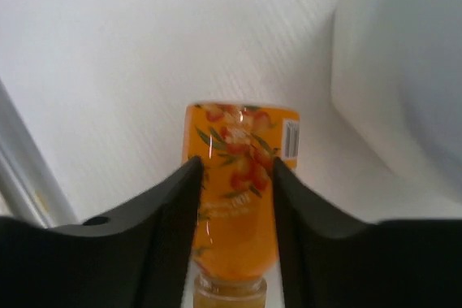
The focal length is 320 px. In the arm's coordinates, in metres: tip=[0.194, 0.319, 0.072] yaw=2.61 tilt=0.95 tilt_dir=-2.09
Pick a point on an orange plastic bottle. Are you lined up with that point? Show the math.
Orange plastic bottle: at (237, 197)
Spot straight below the gripper: (236, 164)
Offset right in the image ~ 0.002 m
Offset up in the image ~ -0.014 m
Image right, in the arm's axes = (cos(yaw), sin(yaw)) = (cos(2.61), sin(2.61)) = (-0.862, 0.507)
Image up, in the arm's axes = (-sin(yaw), cos(yaw)) = (-0.507, -0.862)
Move = offset right * image right + offset up * image up = 0.002 * (-0.862, 0.507) + (-0.014) * (-0.507, -0.862) = (0.005, 0.013) m
Goal = tip + move = (0.194, 0.319) + (0.005, 0.013) = (0.199, 0.332) m
Length of the move = sqrt(0.005**2 + 0.013**2) = 0.014 m
Lined up (within 0.02 m)? 0.014 < 0.02, so yes
